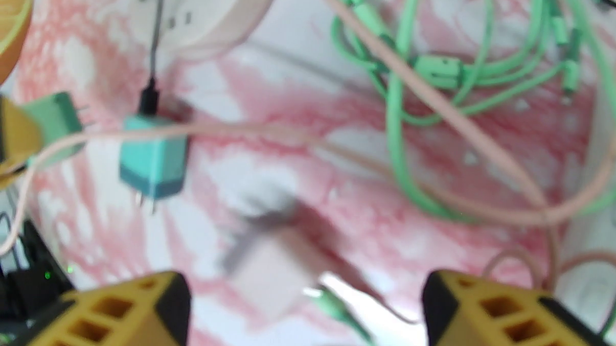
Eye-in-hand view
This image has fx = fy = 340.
If the camera rolled a full turn around its lens axis, which side of the image would the teal plug at (153, 167) be on, left or right?
=> left
Which half of the frame is the better place to drop a tool that must not touch the teal plug at (153, 167), right or left?
=> right
Suppose the picture is rotated 360 degrees. Which side of the gripper would the socket at (219, 16) then be on, right or left?
=> left
